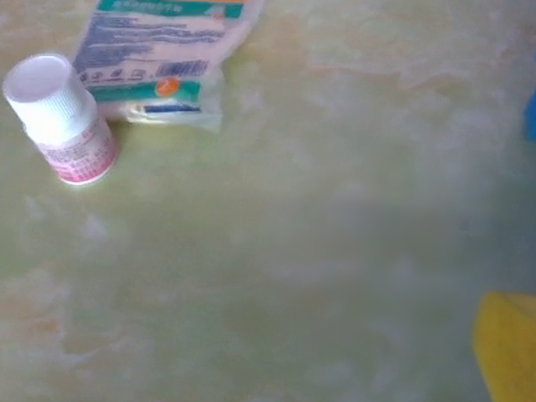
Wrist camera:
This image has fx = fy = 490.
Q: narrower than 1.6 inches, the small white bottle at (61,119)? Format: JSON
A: {"answer": true}
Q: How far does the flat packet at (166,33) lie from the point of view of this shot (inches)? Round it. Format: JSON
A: {"answer_in": 10}
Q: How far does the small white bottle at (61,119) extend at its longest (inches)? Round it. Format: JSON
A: {"answer_in": 2}
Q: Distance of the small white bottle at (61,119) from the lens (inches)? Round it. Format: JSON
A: {"answer_in": 7}
